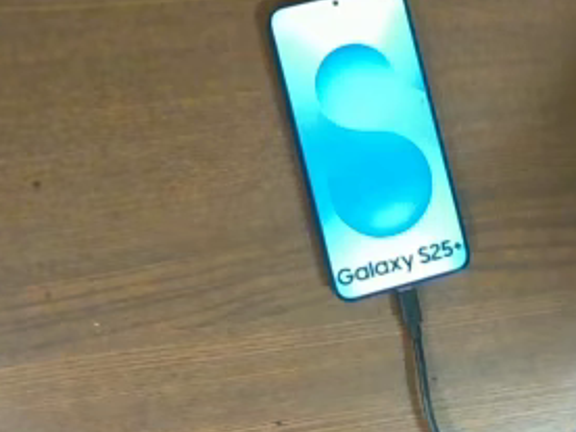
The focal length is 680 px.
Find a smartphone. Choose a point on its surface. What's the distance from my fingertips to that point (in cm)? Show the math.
Where the fingertips would meet: pixel (288, 368), depth ≈ 9.5 cm
Smartphone: pixel (343, 34), depth ≈ 35.8 cm
Ahead = object depth - fingertip depth = 35.8 - 9.5 = 26.3 cm
Right of the fingertips ≈ 2.6 cm
Down from the fingertips ≈ -8.3 cm
Distance = √(ahead² + right² + down²) = √(26.3² + 2.6² + (-8.3)²) = 27.7 cm
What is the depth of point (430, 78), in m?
0.373
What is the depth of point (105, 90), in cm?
35.2
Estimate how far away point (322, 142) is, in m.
0.356
